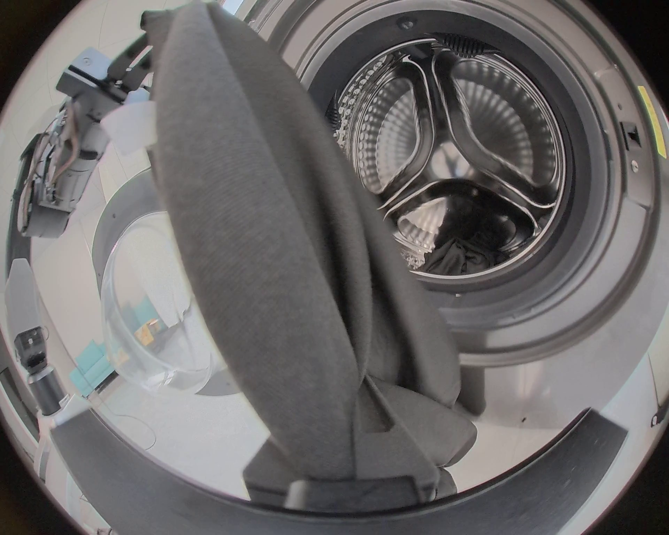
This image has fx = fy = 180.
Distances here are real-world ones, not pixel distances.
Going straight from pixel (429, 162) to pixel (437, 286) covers 267 mm.
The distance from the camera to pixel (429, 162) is 322 mm.
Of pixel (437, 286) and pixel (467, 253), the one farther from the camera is pixel (467, 253).
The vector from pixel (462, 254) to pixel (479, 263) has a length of 37 mm.
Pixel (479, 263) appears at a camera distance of 290 mm.
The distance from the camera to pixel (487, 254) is 292 mm.
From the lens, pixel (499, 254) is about 278 mm away.
